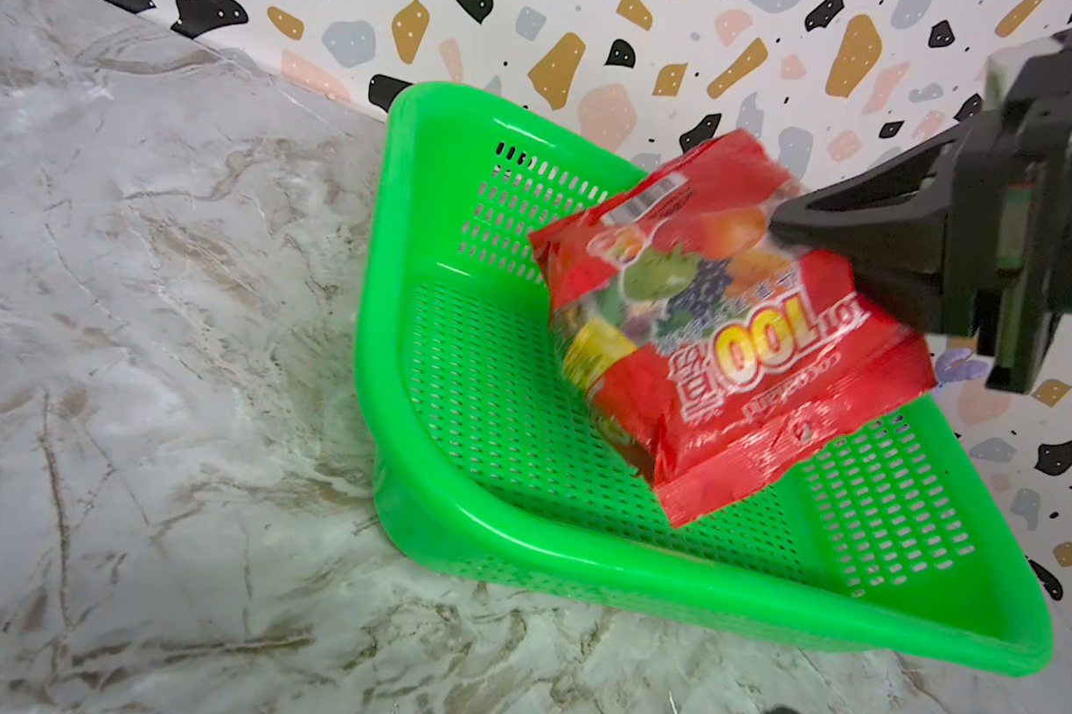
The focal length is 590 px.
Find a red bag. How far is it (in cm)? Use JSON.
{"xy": [727, 318], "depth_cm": 23.9}
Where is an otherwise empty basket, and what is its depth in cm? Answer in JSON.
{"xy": [636, 581], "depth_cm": 18.7}
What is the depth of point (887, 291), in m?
0.219
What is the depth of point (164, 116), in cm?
34.2
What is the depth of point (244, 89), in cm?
38.9
